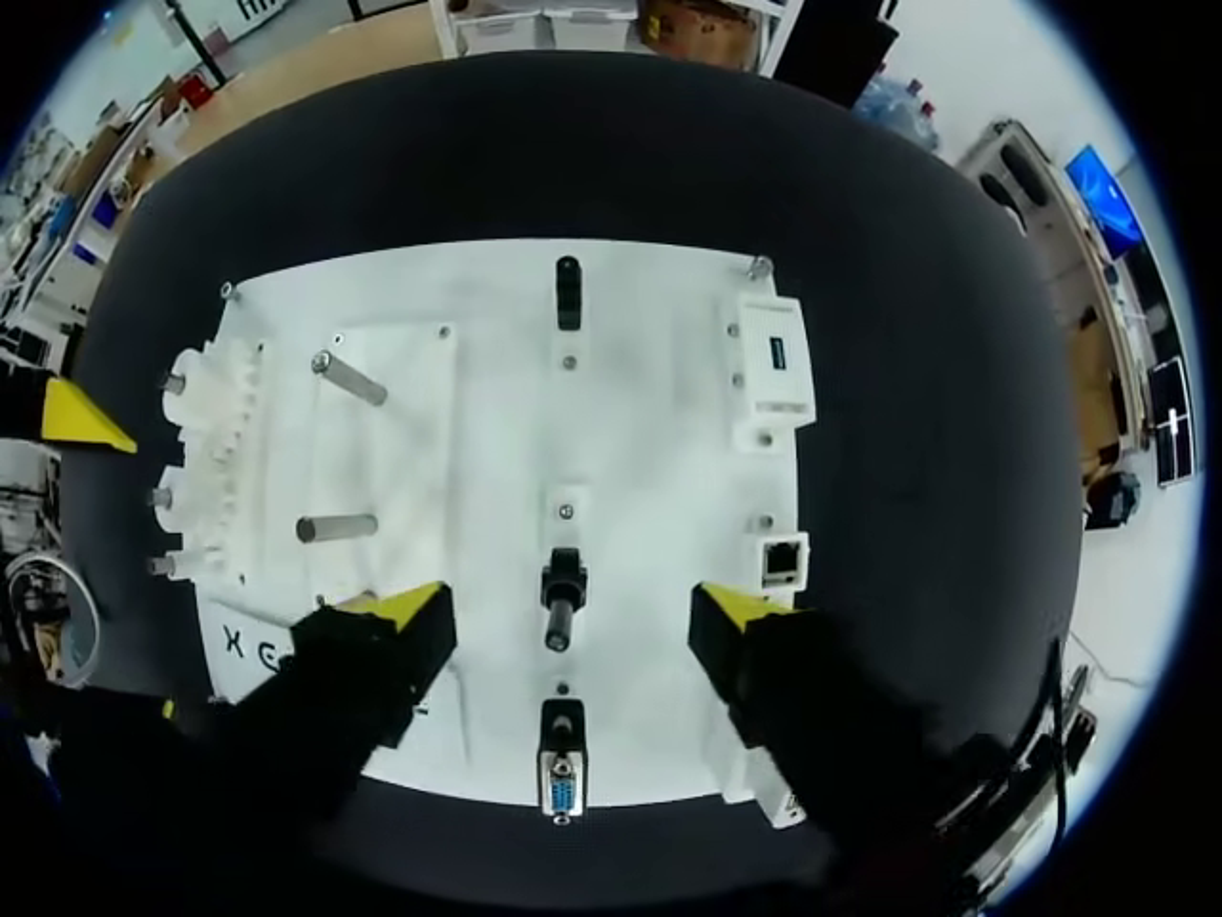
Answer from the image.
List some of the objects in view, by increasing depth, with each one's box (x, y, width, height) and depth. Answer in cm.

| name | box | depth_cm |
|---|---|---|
| metal peg | [311, 350, 77, 57] | 10.2 |
| metal peg | [296, 514, 82, 30] | 11.6 |
| white assembly board | [183, 241, 615, 565] | 14.6 |

